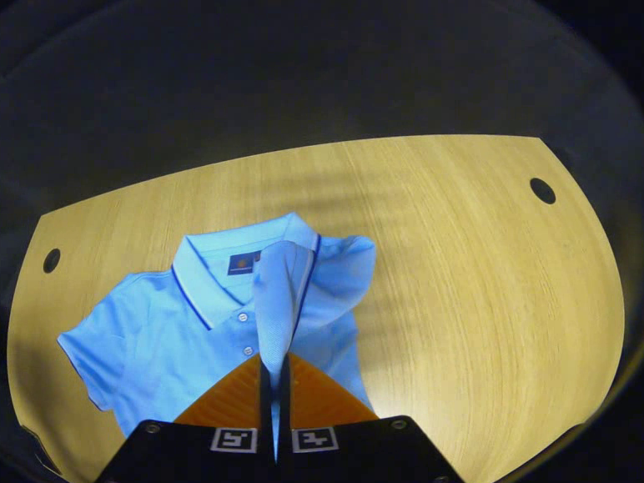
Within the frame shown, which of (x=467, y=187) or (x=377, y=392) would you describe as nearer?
(x=377, y=392)

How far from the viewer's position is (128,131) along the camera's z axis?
253 mm

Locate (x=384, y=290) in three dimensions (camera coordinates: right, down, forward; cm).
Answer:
(6.4, 5.4, 25.6)

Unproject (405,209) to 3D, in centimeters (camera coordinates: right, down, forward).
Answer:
(10.1, -4.2, 30.7)

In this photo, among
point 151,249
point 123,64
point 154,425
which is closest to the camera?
point 154,425

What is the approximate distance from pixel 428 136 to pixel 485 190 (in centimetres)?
13.7

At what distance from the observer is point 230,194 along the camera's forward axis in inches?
13.04

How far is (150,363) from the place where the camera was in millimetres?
212

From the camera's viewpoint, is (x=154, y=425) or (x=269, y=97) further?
(x=269, y=97)

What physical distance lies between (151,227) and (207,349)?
8.16 inches

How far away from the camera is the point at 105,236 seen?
0.30m

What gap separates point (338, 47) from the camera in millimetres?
212

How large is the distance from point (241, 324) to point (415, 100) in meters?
0.39

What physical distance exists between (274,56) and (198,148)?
18.9cm

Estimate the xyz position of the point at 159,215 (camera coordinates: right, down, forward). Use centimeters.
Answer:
(-22.3, -4.2, 31.9)

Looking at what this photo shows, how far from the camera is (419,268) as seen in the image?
0.27m

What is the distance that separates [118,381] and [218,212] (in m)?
0.28

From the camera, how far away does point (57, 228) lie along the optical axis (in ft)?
1.01

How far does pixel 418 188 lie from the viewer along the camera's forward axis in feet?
1.06

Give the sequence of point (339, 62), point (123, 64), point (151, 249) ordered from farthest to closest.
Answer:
point (151, 249) > point (339, 62) > point (123, 64)

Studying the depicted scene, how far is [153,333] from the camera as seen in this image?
23.1 centimetres

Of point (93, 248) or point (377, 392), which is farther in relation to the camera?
point (93, 248)

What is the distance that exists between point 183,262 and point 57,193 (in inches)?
13.01
